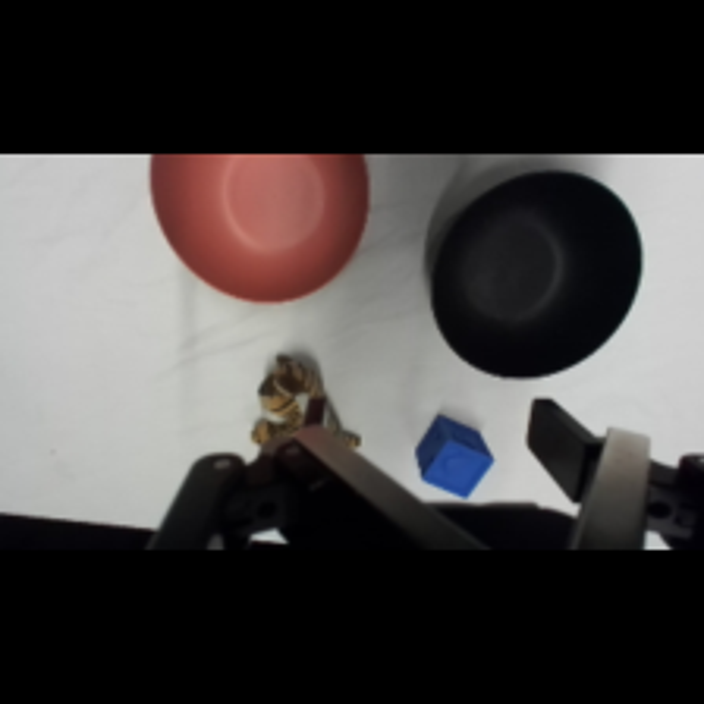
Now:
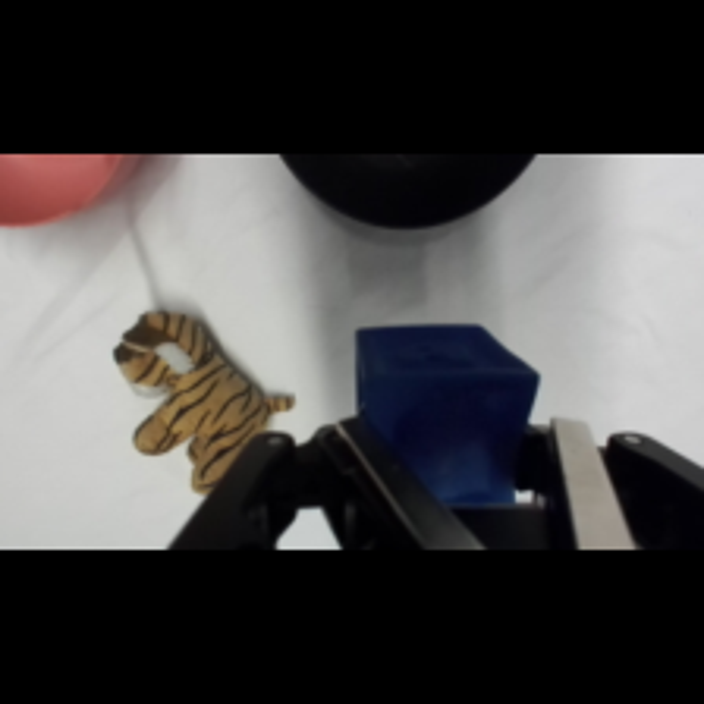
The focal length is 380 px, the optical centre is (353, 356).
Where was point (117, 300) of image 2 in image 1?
[260, 340]
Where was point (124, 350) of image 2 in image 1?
[270, 387]
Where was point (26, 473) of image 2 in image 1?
[139, 436]
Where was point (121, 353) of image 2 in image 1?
[266, 388]
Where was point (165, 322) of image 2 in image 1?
[302, 376]
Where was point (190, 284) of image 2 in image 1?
[317, 345]
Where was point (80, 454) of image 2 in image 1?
[186, 434]
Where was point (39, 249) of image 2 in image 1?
[218, 291]
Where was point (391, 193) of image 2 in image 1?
[480, 337]
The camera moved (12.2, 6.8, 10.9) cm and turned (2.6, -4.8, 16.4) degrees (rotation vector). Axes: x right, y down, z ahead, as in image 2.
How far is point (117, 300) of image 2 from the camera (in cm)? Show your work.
In image 1: (260, 340)
Lens distortion: small
With the camera's turn undone = (260, 340) rotated by (-2.6, 4.8, -16.4) degrees = (294, 379)
Parallax in x = 294 - 117 = 177 px
Pixels from centre = 294 - 353 = -59 px
Depth = (focal length · move right - pixels from centre · move ahead) / parallax = (380 · 12.2 - (-59) · 10.9) / 177 = (4636 - (-643.1)) / 177 = 5279.1 / 177 = 29.8 cm
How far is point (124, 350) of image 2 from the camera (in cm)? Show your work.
In image 1: (270, 387)
Lens distortion: small
With the camera's turn undone = (270, 387) rotated by (-2.6, 4.8, -16.4) degrees = (316, 421)
Parallax in x = 316 - 124 = 192 px
Pixels from centre = 316 - 353 = -37 px
Depth = (focal length · move right - pixels from centre · move ahead) / parallax = (380 · 12.2 - (-37) · 10.9) / 192 = (4636 - (-403.3)) / 192 = 5039.3 / 192 = 26.2 cm
